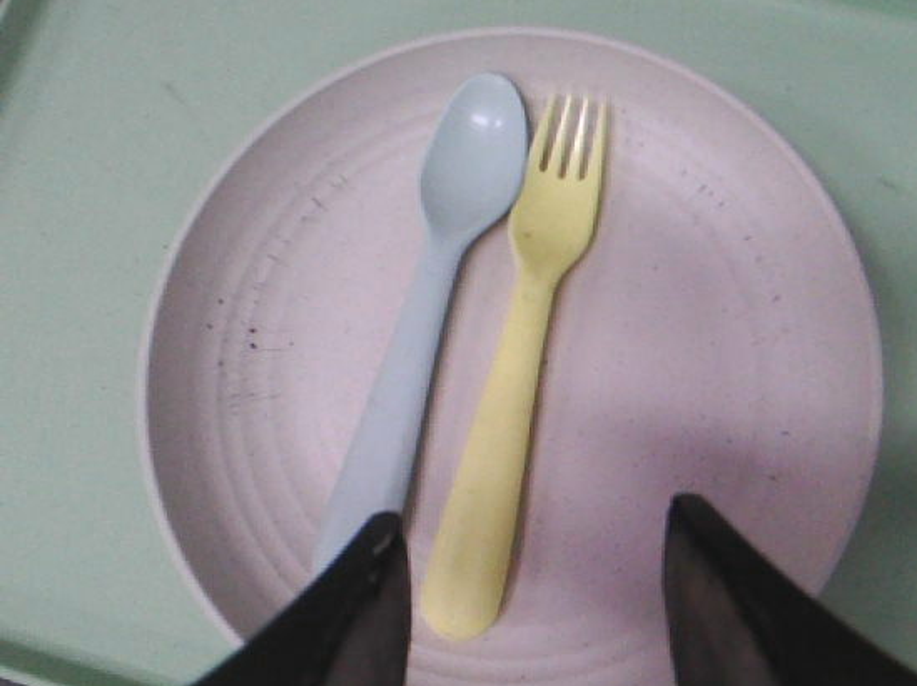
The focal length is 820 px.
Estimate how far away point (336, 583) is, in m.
0.091
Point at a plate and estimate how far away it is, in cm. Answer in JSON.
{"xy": [714, 348], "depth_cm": 24.6}
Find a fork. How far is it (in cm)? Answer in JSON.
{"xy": [555, 211], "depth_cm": 25.7}
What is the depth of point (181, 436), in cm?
22.9
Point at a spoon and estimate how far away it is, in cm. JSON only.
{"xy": [476, 156], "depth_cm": 26.0}
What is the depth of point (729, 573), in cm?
9.1
